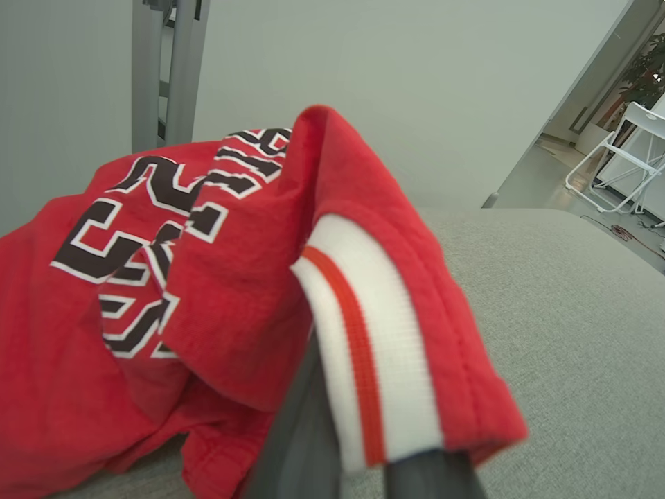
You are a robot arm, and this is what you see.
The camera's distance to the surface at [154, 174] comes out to 188 millimetres.
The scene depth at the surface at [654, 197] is 2732 millimetres.
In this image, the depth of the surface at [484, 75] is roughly 727 millimetres.
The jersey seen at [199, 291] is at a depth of 108 millimetres.
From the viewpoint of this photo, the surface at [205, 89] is 500 millimetres away.
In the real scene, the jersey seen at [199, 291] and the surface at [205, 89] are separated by 485 millimetres, point to point.
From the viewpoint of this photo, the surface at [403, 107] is 686 millimetres away.
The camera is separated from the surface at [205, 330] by 108 millimetres.
